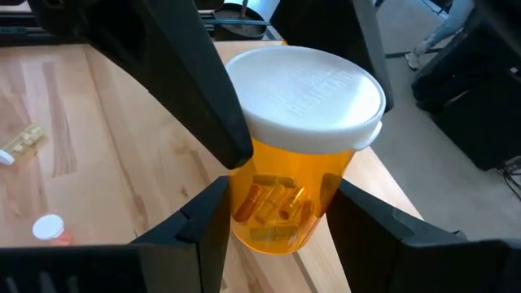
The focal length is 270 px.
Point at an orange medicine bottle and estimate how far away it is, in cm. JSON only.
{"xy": [312, 98], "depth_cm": 6.4}
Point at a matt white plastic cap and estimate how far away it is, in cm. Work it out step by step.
Pixel: (47, 227)
Edge pixels: (48, 215), (48, 239)
Span in the image = 239 − 215 = 24 px
Actual span ≈ 2.6 cm
Depth = focal length × actual span ÷ span in the image = 270 × 2.6 ÷ 24 = 29.2 cm
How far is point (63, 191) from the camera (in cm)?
36.2
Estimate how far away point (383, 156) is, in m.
1.891
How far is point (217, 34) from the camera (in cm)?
53.8
